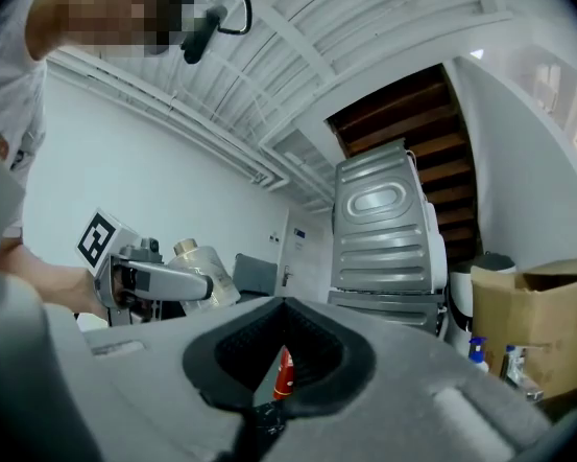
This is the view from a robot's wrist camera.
What's the 3D distance the bottle at [202, 268] to pixel [284, 134]? 6.0 feet.
Is the bottle at [202, 268] nearer the camera than pixel [355, 176], or is it the reverse? The bottle at [202, 268].
depth of pixel [224, 249] 6.4 feet.
